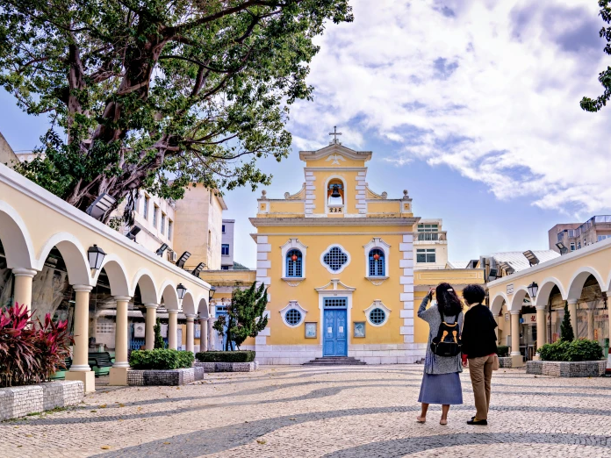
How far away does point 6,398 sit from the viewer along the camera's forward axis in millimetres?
8018

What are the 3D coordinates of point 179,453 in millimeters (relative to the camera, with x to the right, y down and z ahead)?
(-1231, 2191, 6212)

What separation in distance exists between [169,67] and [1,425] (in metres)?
11.5

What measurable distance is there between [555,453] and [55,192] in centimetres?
1233

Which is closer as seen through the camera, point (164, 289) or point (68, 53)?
point (68, 53)

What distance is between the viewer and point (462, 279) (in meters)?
30.4

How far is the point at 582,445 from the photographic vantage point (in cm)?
626

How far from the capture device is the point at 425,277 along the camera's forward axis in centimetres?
3061

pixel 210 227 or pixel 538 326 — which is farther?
pixel 210 227

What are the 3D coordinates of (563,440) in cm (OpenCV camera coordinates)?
(266, 218, 656)

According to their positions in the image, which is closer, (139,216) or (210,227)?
(139,216)

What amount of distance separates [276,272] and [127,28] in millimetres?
17204

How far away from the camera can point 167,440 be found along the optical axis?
7.03 metres

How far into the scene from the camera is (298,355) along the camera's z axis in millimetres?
28625

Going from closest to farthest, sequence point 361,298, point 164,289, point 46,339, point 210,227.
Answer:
point 46,339 < point 164,289 < point 361,298 < point 210,227

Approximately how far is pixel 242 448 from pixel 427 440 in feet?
6.24

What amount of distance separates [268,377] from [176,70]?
910 cm

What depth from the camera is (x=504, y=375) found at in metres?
17.9

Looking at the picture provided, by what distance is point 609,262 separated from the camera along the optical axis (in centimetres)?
1606

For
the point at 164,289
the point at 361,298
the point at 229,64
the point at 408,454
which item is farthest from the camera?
the point at 361,298

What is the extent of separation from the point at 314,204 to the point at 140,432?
22.7 metres

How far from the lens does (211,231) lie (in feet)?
142

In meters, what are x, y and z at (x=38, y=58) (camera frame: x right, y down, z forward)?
(-6.85, -4.37, 16.29)
